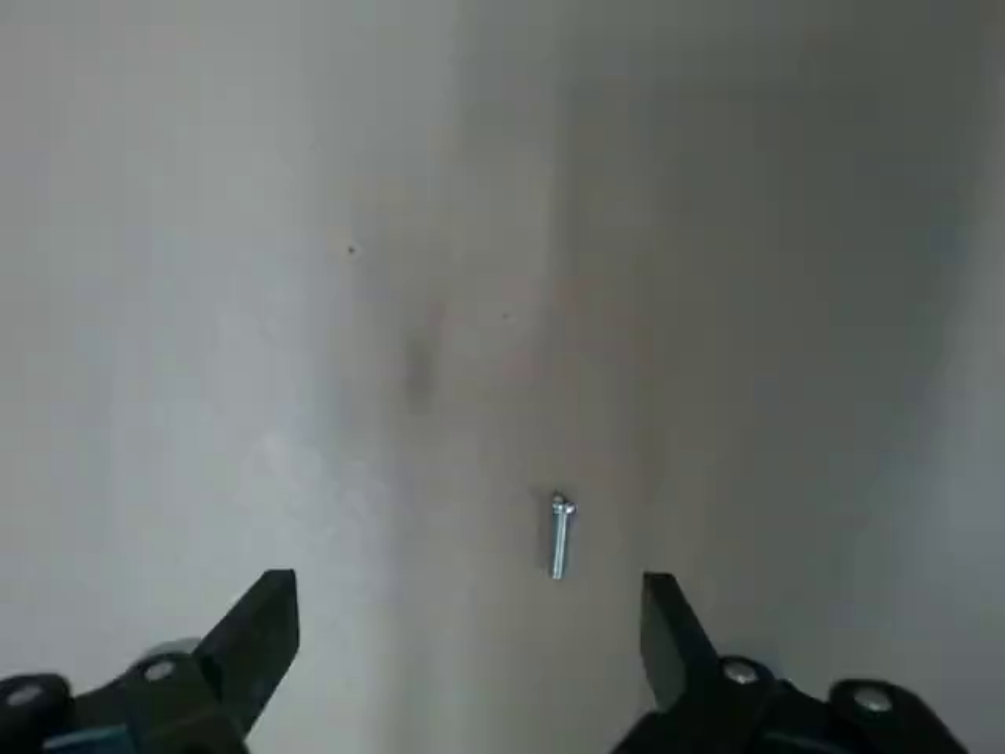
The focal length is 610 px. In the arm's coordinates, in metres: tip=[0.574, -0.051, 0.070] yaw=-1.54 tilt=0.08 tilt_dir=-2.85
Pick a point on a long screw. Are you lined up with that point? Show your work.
Long screw: pixel (561, 533)
Spot straight below the gripper: (482, 482)
Gap right in the image ≈ 0.029 m
Gap up in the image ≈ -0.020 m
Image right, in the arm's axes = (cos(yaw), sin(yaw)) = (cos(-1.54), sin(-1.54)) = (0.031, -1.000)
Image up, in the arm's axes = (-sin(yaw), cos(yaw)) = (1.000, 0.031)
Move = gap right * image right + gap up * image up = 0.029 * (0.031, -1.000) + (-0.020) * (1.000, 0.031) = (-0.019, -0.030) m
New position = tip + move = (0.574, -0.051) + (-0.019, -0.030) = (0.555, -0.081) m
Length of the move = sqrt((-0.019)^2 + (-0.030)^2) = 0.036 m
Lined up (within 0.02 m)? 0.036 >= 0.02, so no
